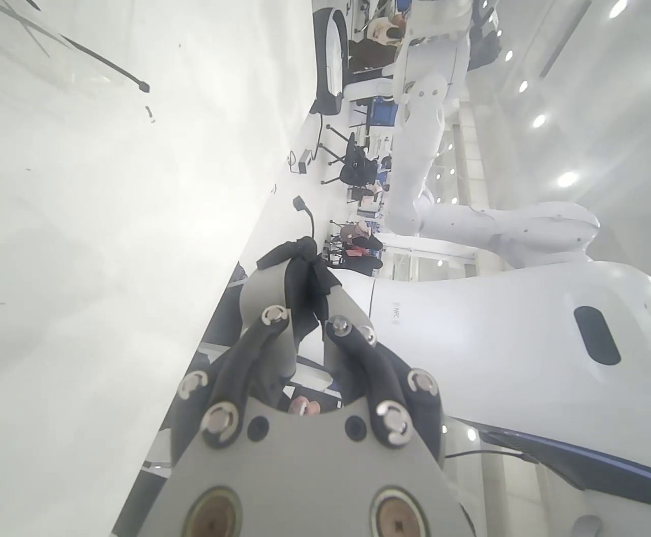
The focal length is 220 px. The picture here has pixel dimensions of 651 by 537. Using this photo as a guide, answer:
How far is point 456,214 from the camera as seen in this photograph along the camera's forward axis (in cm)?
48.7

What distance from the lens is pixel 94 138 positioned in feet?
0.527

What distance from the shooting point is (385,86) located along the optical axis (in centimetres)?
202.8

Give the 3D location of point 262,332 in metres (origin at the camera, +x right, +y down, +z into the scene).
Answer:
(-0.019, 0.025, 0.087)

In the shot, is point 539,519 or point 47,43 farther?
point 539,519

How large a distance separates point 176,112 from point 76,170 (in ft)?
0.359

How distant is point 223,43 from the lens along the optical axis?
260 mm

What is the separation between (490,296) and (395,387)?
1.217 ft

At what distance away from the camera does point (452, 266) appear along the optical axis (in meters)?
4.498

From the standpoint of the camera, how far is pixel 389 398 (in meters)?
0.063

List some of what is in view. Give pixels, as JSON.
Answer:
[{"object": "black zip tie", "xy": [298, 204]}]

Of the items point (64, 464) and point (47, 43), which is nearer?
point (47, 43)

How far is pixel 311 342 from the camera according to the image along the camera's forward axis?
37.7 centimetres

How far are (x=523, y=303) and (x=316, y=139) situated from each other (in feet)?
9.756

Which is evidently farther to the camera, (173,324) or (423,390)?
(173,324)

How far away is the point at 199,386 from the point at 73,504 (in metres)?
0.262

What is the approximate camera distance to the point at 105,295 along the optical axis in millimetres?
184

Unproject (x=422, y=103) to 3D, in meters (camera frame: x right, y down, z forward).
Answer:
(0.170, -0.253, 0.352)
